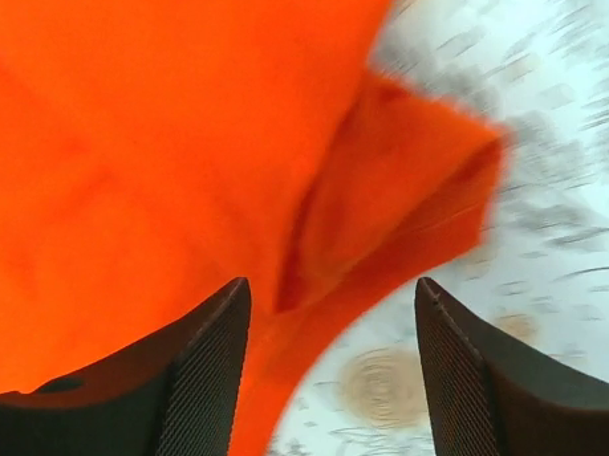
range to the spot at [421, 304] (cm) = 13.6
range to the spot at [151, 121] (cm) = 18.1
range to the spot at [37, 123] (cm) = 19.0
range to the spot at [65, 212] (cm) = 20.0
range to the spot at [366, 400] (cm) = 22.1
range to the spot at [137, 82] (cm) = 18.0
